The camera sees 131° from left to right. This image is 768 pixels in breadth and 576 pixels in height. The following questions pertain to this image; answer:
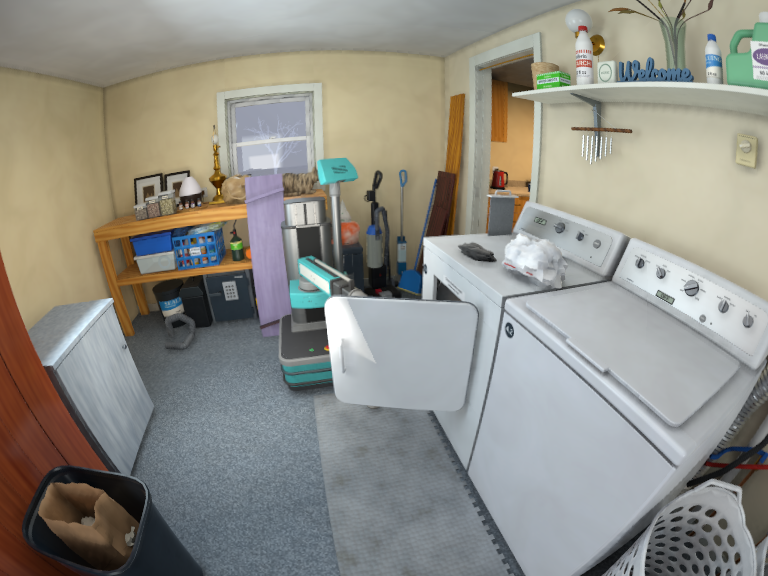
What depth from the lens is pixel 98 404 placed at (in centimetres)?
107.0

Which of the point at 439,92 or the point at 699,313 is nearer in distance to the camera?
the point at 699,313

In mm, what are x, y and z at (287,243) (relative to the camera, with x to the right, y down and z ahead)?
(-557, -257, 1873)

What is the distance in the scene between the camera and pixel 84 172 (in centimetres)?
182.6

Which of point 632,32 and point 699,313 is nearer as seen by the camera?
point 699,313

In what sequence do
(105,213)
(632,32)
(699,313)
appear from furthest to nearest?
(105,213) → (632,32) → (699,313)

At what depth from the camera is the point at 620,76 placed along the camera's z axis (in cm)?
86.3

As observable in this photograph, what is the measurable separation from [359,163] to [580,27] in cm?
216.4

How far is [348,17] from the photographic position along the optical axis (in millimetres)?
1650

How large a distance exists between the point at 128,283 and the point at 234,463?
1.855m

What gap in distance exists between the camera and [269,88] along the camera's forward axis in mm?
2359

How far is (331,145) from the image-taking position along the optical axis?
106.92 inches

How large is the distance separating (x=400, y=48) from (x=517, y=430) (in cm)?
289.9

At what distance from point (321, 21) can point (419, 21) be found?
64.6 cm

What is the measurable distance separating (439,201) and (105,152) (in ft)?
10.430

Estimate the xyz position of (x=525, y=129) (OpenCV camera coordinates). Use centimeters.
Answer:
(180.6, -202.3, 369.5)

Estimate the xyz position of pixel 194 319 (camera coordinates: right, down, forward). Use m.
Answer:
(-1.598, 0.266, 2.514)

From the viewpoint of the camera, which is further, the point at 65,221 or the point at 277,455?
the point at 65,221

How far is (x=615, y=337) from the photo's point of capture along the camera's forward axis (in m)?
0.720

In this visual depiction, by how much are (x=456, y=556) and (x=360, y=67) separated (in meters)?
3.345

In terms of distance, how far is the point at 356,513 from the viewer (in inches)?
46.20

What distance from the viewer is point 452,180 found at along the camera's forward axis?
272.7 centimetres

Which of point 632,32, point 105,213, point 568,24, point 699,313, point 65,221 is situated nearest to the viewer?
point 699,313
